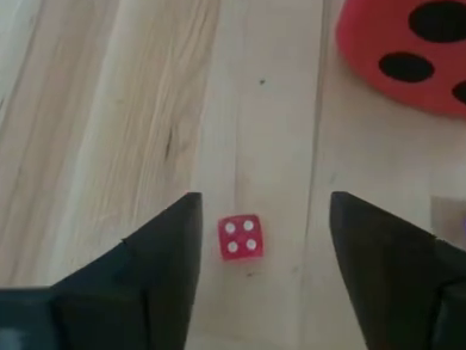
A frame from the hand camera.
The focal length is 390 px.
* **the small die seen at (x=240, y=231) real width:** 1.3 cm.
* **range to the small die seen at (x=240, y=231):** 12.3 cm.
